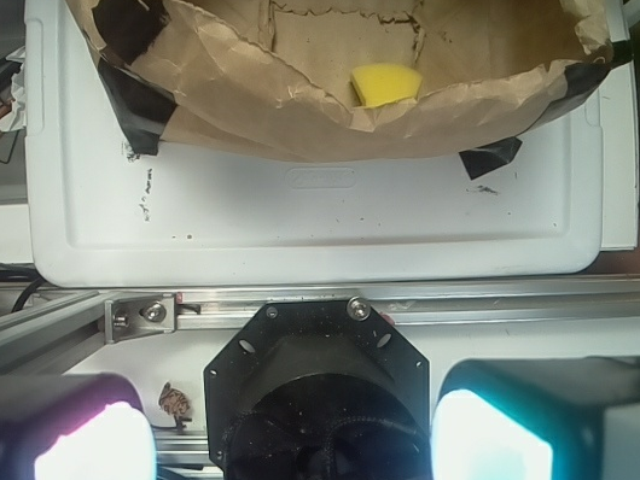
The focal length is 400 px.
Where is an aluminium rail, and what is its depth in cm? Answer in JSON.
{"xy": [478, 305], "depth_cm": 28.6}
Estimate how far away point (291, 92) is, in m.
0.150
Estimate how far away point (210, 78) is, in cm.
16.0
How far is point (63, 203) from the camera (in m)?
0.278
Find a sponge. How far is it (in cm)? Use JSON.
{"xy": [384, 82], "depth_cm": 24.8}
